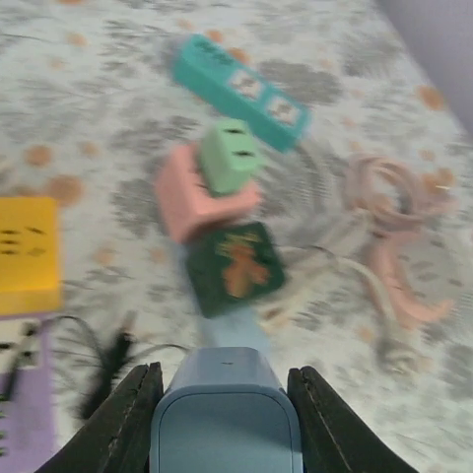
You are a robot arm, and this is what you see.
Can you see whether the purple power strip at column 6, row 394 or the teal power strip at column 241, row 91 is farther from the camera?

the teal power strip

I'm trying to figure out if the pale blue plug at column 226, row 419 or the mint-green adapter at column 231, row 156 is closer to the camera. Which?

the pale blue plug

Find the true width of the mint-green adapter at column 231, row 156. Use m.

0.047 meters

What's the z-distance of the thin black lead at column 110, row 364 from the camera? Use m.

0.320 meters

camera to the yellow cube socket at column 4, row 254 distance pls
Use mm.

244 millimeters

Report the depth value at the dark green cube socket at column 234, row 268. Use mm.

305 millimeters

